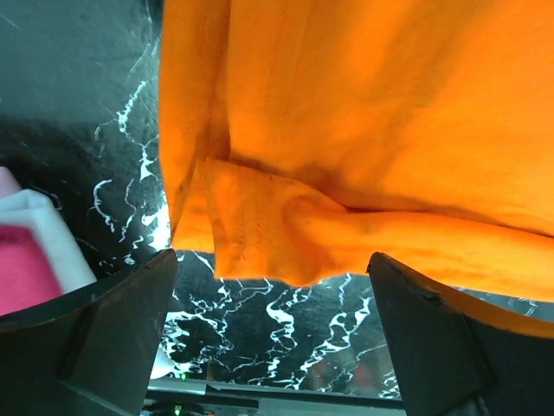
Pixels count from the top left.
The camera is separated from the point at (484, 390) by 7.0 cm.
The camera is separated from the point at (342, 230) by 15.2 cm.
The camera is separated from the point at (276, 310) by 25.7 cm.
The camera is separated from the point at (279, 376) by 36.7 cm.
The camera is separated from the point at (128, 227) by 18.7 cm.
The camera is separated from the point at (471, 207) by 16.5 cm.
